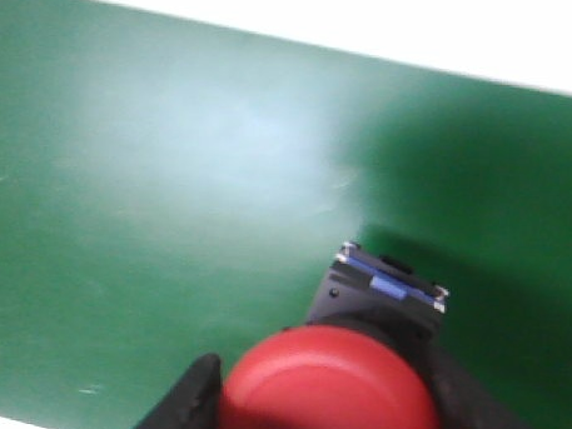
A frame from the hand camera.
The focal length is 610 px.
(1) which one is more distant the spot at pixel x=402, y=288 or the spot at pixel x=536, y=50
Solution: the spot at pixel x=536, y=50
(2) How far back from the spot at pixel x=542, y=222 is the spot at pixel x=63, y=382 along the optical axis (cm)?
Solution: around 3 cm
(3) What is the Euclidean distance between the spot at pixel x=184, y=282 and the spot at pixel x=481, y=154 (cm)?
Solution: around 11 cm
